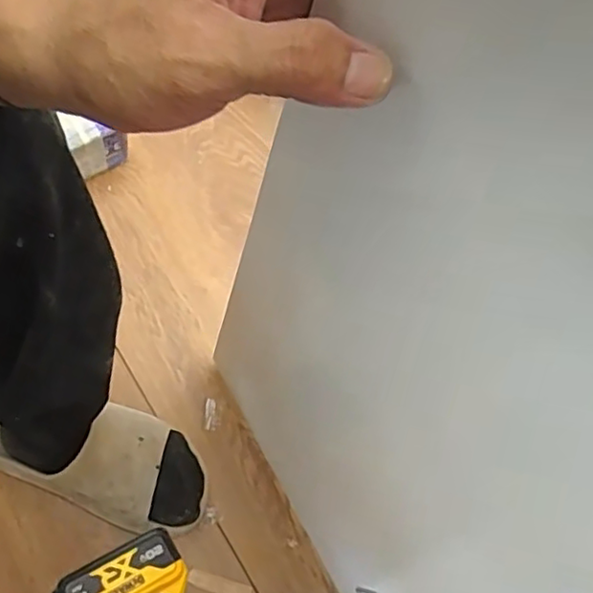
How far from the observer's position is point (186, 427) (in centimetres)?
76.5

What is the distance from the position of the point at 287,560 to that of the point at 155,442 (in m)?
0.204

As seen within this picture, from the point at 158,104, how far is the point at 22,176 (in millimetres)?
158

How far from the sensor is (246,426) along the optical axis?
0.780 m

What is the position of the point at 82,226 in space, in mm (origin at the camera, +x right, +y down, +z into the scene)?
(-145, -48, 419)

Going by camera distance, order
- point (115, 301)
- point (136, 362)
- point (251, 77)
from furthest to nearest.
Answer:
point (136, 362) > point (115, 301) > point (251, 77)

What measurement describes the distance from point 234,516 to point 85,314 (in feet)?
1.234

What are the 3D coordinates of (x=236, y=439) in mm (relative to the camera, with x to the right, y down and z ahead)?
(-75, 174, 770)

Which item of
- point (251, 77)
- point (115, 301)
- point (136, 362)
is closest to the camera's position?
point (251, 77)

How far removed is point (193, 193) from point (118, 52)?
667 mm

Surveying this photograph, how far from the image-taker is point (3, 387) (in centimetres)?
48.6

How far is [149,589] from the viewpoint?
1.708ft

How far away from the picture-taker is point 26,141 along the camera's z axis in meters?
0.339

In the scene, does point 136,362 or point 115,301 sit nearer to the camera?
point 115,301

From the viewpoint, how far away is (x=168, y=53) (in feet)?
0.702

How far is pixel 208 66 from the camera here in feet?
0.693

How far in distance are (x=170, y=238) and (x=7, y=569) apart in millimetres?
450

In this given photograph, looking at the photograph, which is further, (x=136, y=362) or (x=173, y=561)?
(x=136, y=362)

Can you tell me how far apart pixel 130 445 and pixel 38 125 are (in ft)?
1.362

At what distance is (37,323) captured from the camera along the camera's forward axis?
16.81 inches

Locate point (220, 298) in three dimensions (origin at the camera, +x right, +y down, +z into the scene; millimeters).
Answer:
(-102, 4, 827)

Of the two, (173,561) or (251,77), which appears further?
(173,561)

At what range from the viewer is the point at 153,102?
223 mm
